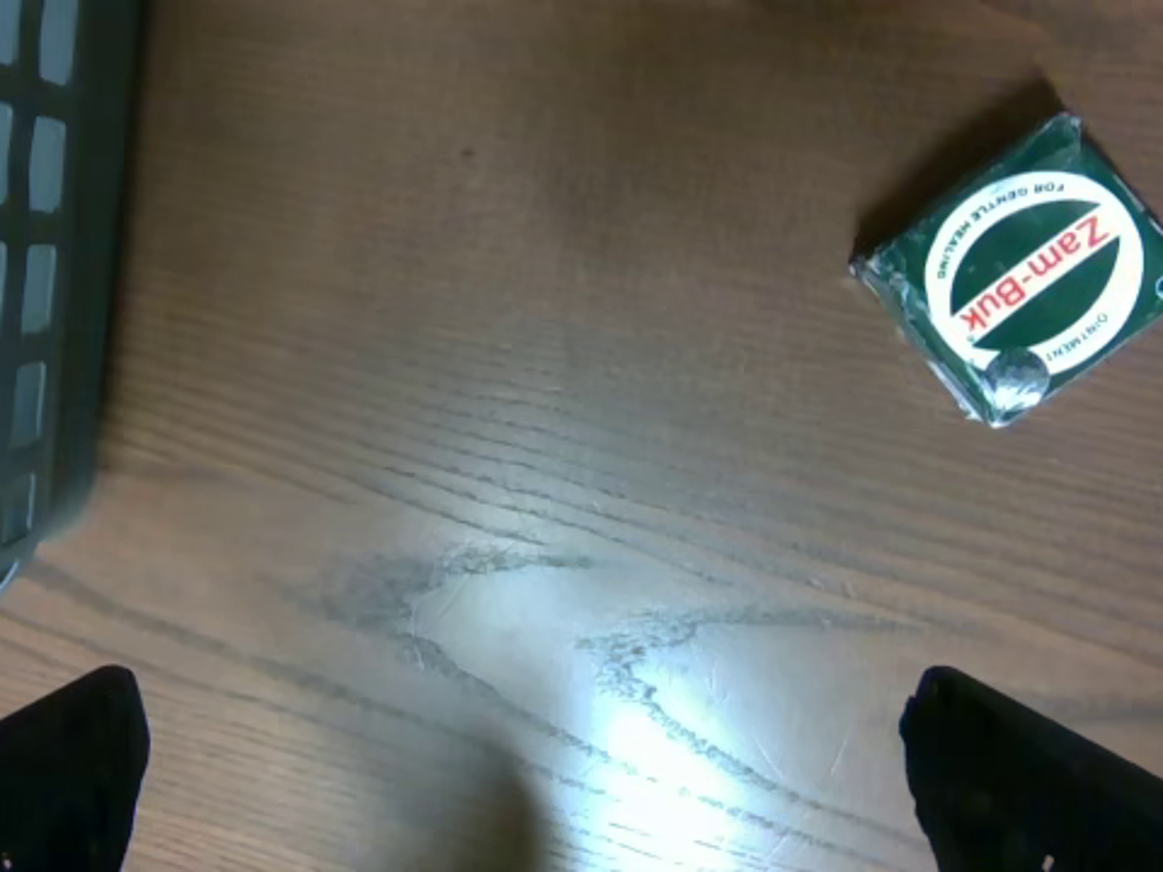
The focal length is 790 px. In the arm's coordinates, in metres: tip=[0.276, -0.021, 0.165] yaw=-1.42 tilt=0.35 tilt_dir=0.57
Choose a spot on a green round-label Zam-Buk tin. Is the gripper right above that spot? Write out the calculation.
Green round-label Zam-Buk tin: pixel (1035, 270)
Where the gripper would land: (590, 465)
Error right in the picture ≈ 0.123 m
Error up in the picture ≈ 0.064 m
Picture right, in the arm's axes = (cos(yaw), sin(yaw)) = (cos(-1.42), sin(-1.42)) = (0.150, -0.989)
Picture up, in the arm's axes = (-sin(yaw), cos(yaw)) = (0.989, 0.150)
Move = error right · picture right + error up · picture up = 0.123 · (0.150, -0.989) + 0.064 · (0.989, 0.150) = (0.082, -0.112) m
Target = tip + move = (0.276, -0.021) + (0.082, -0.112) = (0.358, -0.133) m
Length of the move = √(0.082² + (-0.112)²) = 0.139 m
Lined up (within 0.02 m)? 0.139 ≥ 0.02, so no
